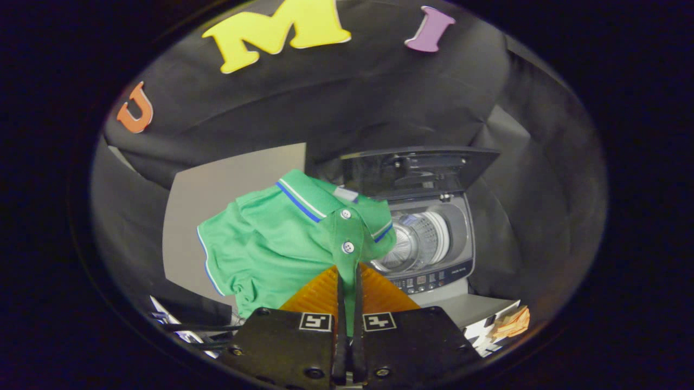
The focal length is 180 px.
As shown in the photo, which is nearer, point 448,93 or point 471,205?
point 448,93

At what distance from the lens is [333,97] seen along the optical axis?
1.648ft

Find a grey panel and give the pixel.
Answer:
(217, 189)

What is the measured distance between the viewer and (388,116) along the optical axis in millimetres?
607

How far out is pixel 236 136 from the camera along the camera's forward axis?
54.8 cm

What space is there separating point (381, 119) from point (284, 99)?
1.243 feet

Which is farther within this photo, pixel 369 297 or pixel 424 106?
pixel 424 106

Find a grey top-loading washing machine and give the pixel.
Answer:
[455, 254]

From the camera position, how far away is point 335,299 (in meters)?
0.087

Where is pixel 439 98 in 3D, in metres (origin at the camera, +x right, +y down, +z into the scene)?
(0.331, -0.430, 0.487)

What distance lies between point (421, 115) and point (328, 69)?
0.416 metres

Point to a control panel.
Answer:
(428,281)

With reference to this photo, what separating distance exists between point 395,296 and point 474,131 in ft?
2.535

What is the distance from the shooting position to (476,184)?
64.3cm

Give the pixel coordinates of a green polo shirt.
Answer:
[271, 244]

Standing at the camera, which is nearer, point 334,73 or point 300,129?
point 334,73

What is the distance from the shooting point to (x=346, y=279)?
11.2 centimetres

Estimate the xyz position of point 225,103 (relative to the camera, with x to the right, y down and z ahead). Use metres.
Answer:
(-0.425, -0.366, 0.376)

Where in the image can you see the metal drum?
[417,241]

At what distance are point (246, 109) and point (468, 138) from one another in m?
0.892

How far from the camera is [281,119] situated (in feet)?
1.781

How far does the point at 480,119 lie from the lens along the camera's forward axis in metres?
0.479
